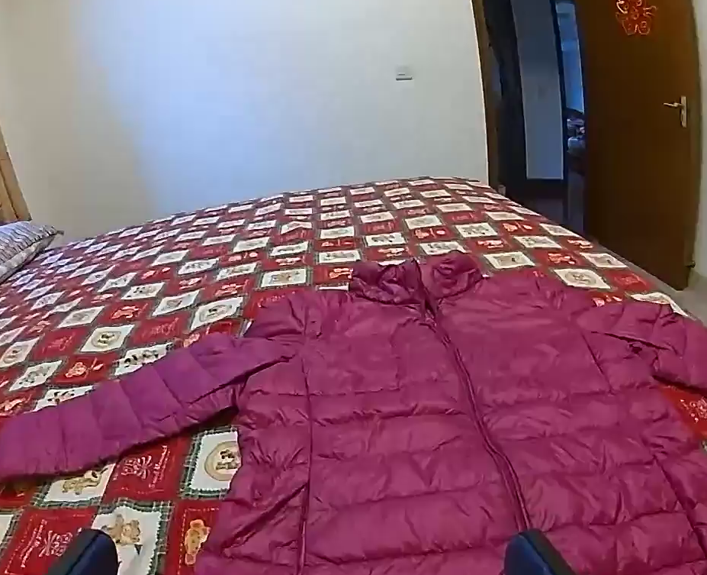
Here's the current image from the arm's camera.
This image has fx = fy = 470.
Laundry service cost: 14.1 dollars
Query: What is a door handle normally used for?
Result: Opening and closing a door.
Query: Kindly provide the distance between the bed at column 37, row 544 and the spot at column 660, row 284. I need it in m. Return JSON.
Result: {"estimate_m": 2.70}
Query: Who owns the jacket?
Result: Can't tell from the photo.
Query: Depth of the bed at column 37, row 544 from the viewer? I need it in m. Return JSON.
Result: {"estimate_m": 0.29}
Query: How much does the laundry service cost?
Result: The laundry service costs 14.1 dollars.
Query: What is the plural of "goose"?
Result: Geese.
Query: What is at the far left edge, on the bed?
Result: It looks like a patterned pillow.
